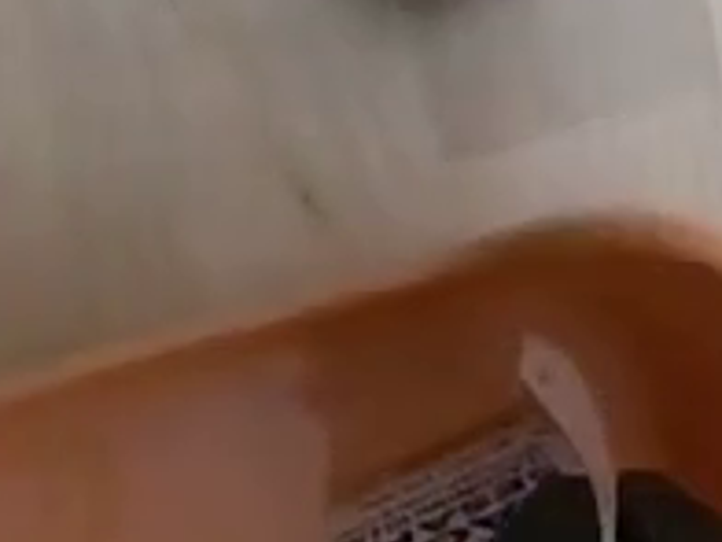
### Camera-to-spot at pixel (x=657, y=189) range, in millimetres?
194

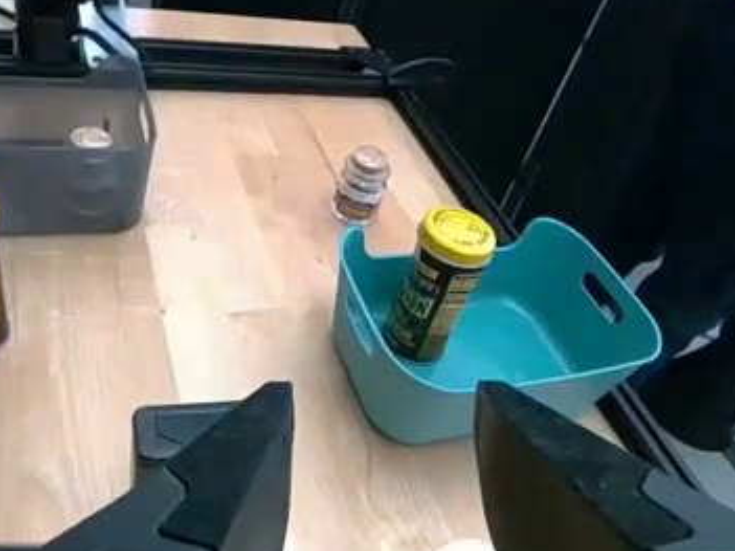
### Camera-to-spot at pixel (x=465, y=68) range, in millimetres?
1531

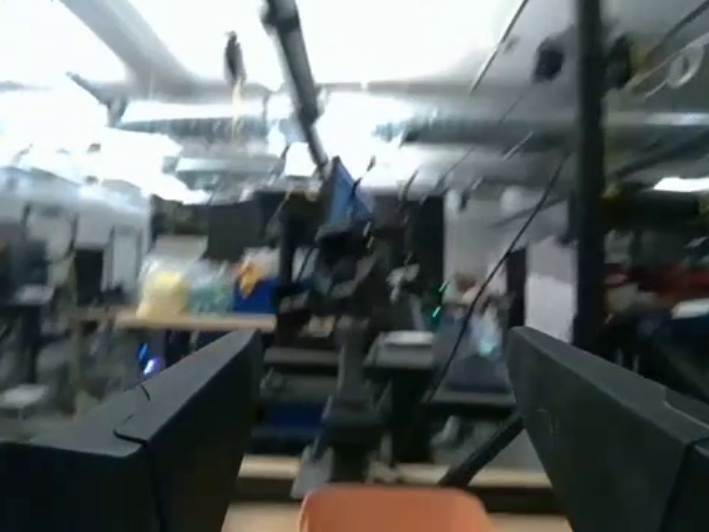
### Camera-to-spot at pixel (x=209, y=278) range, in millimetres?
2652

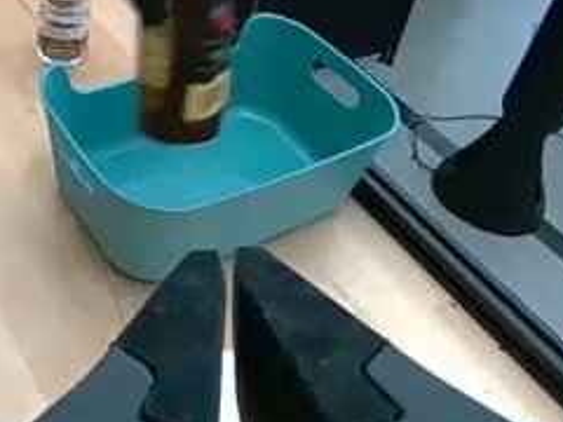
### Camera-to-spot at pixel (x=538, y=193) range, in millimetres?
1866

